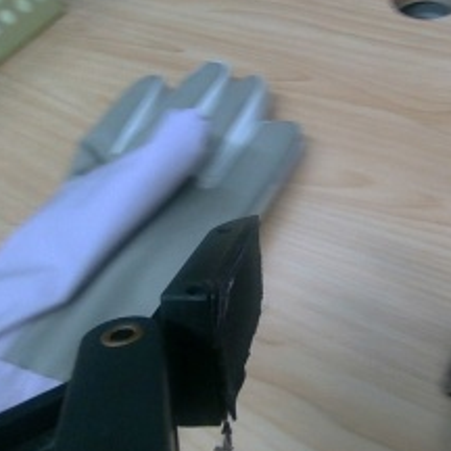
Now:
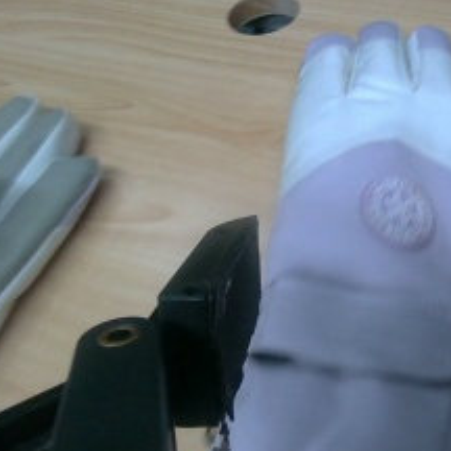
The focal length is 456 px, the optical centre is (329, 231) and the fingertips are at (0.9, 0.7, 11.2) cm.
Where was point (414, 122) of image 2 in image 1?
out of view
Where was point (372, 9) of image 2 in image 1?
out of view
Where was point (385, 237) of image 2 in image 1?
out of view
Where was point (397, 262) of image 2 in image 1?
out of view
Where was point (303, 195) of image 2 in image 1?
out of view
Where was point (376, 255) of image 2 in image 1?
out of view
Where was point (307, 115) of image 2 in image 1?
out of view
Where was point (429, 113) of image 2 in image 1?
out of view
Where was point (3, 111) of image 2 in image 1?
[199, 75]
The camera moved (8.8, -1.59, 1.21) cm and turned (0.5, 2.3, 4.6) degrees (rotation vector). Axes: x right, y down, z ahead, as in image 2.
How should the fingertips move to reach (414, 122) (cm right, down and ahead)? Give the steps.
In image 1: out of view, so can't triangulate
Depth: about 19.1 cm
Right of the camera = (x - centre x) * depth / focal length = (414 - 329) * 19.1 / 456 = 3.6 cm
Down from the camera = (y - centre y) * depth / focal length = (122 - 231) * 19.1 / 456 = -4.6 cm
Offset = (right, down, depth) - fingertips = (3.6, -4.6, 19.1) - (0.9, 0.7, 11.2) = (2.7, -5.3, 7.9) cm
Between the fingers? no
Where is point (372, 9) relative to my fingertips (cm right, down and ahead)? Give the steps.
In image 1: out of view, so can't triangulate
Depth: about 29.7 cm
Right of the camera: about 2.9 cm
Down from the camera: about -14.6 cm
Offset = (right, down, depth) - fingertips = (2.9, -14.6, 29.7) - (0.9, 0.7, 11.2) = (2.0, -15.3, 18.5) cm
Between the fingers? no
